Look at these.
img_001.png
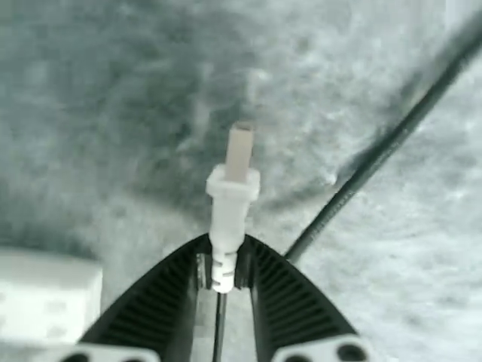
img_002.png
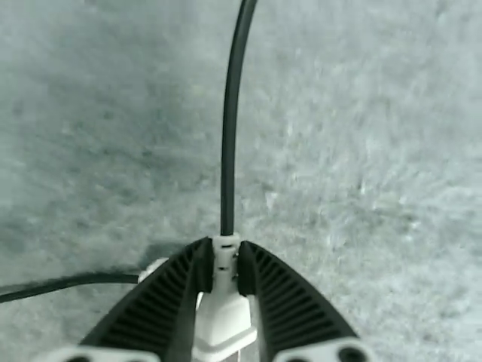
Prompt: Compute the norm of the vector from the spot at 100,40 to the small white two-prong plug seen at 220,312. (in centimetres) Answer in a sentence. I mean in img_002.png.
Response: The spot at 100,40 and the small white two-prong plug seen at 220,312 sit about 17.9 cm from each other.

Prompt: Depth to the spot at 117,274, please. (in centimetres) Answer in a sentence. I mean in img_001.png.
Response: Relative to the camera, the spot at 117,274 sits at a depth of 13.7 cm.

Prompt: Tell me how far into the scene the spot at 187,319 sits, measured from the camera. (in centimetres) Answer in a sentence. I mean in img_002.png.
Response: Along the camera's viewing axis, the spot at 187,319 is 9.9 cm out.

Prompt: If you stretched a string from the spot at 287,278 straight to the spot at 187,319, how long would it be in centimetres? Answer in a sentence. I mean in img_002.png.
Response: The estimated distance from the spot at 187,319 to the spot at 287,278 is 3.2 cm.

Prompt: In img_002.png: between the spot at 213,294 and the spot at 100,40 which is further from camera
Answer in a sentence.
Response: As for the spot at 213,294 and the spot at 100,40, the farther away is the spot at 100,40.

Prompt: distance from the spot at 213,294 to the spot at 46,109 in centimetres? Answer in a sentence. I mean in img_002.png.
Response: The segment joining the spot at 213,294 and the spot at 46,109 has a length of 16.8 cm.

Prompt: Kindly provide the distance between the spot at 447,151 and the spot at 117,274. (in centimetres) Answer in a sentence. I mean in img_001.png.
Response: Measured point to point, the spot at 447,151 and the spot at 117,274 are 13.2 cm apart.

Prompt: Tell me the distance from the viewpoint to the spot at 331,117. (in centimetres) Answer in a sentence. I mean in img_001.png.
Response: The distance between the lens and the spot at 331,117 is 11.5 cm.

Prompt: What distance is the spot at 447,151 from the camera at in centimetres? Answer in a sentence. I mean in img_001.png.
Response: The spot at 447,151 lies at roughly 11.9 cm from the camera.

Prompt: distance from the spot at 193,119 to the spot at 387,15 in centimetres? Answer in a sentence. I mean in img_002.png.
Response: The real-world distance between the spot at 193,119 and the spot at 387,15 is approximately 12.7 cm.

